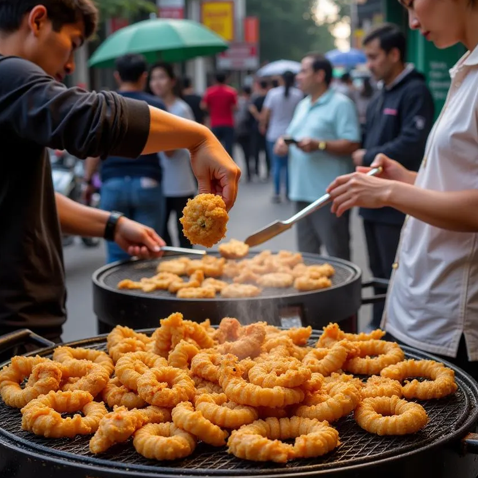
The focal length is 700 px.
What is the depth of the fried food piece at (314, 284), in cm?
345.9
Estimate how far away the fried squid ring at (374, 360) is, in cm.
228.1
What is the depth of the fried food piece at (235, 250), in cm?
426.6
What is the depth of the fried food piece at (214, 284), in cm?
358.1
